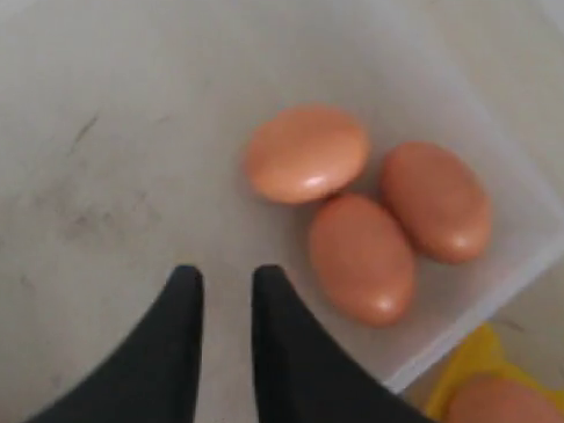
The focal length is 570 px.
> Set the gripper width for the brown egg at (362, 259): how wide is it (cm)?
4.4 centimeters
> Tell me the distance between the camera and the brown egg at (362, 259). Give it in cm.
24.2 centimeters
